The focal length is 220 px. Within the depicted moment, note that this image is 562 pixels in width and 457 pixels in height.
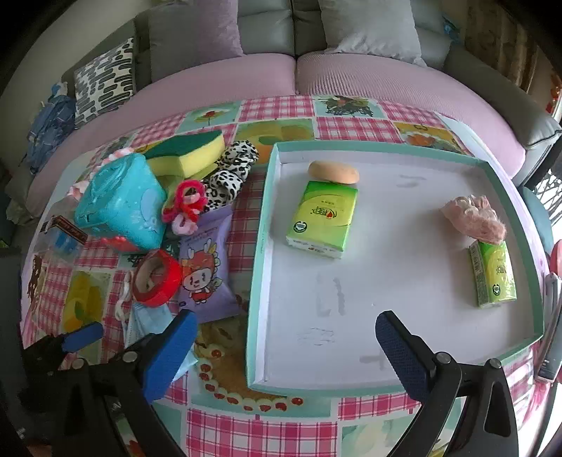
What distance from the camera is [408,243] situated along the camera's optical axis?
17.3 cm

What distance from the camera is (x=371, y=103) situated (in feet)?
0.972

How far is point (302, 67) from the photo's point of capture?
0.499 metres

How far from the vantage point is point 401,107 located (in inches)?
11.48

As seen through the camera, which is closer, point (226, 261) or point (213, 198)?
point (226, 261)

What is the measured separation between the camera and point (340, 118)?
10.93 inches

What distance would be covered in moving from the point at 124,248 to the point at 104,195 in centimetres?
6.6

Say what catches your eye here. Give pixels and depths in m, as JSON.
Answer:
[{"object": "yellow-green sponge", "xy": [190, 154], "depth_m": 0.180}, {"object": "tan sponge", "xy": [333, 172], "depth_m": 0.180}, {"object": "leopard scrunchie", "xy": [228, 172], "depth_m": 0.195}]

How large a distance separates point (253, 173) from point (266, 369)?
0.201 meters

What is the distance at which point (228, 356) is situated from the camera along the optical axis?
152 millimetres

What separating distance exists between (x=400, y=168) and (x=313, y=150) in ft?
0.346

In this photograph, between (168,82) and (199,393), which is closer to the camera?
(199,393)

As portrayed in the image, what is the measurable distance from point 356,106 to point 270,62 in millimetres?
444

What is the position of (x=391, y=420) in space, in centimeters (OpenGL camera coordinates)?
(8.2, -13.2, -11.1)

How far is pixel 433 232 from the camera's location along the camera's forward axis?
6.85 inches

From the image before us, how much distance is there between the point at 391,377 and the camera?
0.127 metres

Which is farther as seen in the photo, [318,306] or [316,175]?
[316,175]

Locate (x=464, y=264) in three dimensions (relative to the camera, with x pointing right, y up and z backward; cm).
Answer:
(17.2, -1.5, -15.4)
